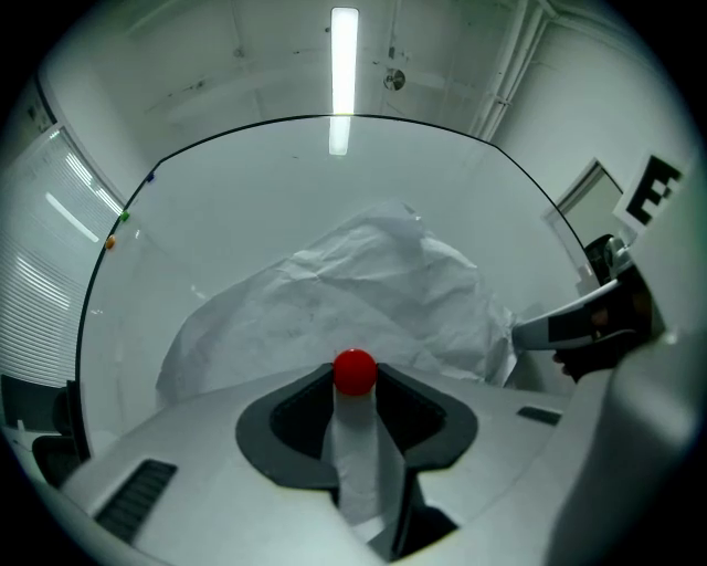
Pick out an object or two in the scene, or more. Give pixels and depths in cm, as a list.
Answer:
- paper [354, 289]: 12.9 cm
- red magnet [354, 373]: 9.9 cm

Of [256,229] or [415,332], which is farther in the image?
[256,229]

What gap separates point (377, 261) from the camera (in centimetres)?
14.0

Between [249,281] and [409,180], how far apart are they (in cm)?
23.3

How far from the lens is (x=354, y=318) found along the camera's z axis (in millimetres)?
120

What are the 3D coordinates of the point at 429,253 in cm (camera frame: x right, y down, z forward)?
(7.1, -2.7, 14.7)

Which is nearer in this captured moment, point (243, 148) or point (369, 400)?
point (369, 400)

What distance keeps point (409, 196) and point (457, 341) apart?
17.2 centimetres

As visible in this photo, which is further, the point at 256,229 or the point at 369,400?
the point at 256,229

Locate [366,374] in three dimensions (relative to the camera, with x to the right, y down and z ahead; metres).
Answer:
(0.008, 0.058, 0.099)

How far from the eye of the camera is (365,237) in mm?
151

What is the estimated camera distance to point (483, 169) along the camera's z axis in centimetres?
28.3

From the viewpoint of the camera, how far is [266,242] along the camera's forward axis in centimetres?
14.3

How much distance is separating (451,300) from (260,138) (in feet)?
1.430

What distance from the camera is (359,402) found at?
0.096 m

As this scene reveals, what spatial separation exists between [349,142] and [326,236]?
239 millimetres

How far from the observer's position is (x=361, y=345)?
11.2 centimetres

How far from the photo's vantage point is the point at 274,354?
4.06 inches
